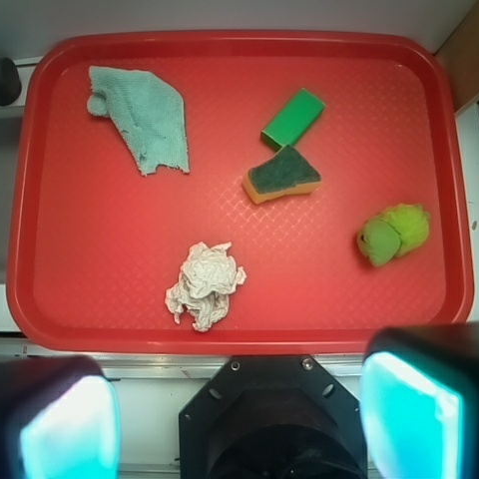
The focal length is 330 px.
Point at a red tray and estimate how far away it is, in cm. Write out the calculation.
Location: (50, 189)
Edge pixels: (15, 193), (462, 193)
Span in pixels = 462 - 15 = 447 px
Real span ~ 41.3 cm
Distance from the camera = focal length * real span / span in pixels = 330 * 41.3 / 447 = 30.5 cm
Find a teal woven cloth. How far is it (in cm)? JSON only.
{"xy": [144, 115], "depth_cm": 30.5}
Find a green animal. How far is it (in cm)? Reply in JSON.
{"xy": [394, 233], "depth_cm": 28.2}
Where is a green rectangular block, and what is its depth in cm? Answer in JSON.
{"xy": [294, 117], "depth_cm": 30.7}
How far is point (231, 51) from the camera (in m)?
0.319
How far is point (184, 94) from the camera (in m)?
0.314
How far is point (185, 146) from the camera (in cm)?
30.5
